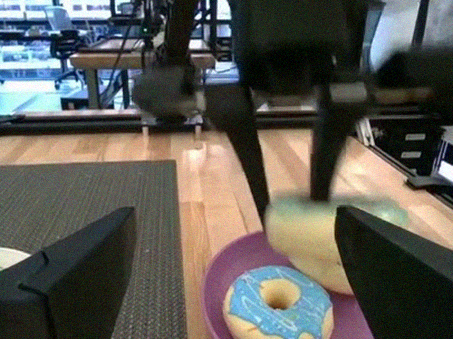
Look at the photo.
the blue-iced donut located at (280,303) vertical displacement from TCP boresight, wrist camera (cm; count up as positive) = -14.6
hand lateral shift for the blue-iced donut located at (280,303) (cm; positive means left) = -4.8
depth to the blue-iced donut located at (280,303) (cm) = 28.4
